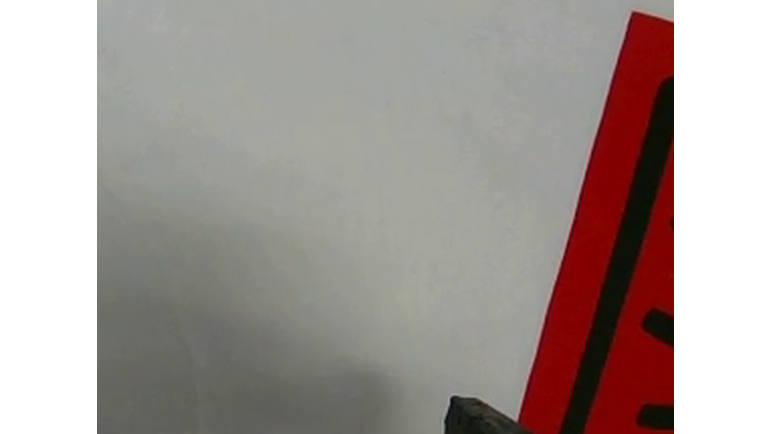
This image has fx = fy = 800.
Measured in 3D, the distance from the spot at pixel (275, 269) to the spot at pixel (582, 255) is 0.07 m.
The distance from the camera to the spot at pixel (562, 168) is 0.19 m.
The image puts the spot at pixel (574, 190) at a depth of 0.19 m.
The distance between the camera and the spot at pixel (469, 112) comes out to 0.18 m.
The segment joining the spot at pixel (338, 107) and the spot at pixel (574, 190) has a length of 0.06 m.
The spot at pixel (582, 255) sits 0.19 m from the camera.
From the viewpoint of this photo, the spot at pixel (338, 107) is 0.17 m away.
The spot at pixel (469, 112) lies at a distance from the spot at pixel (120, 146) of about 0.08 m.
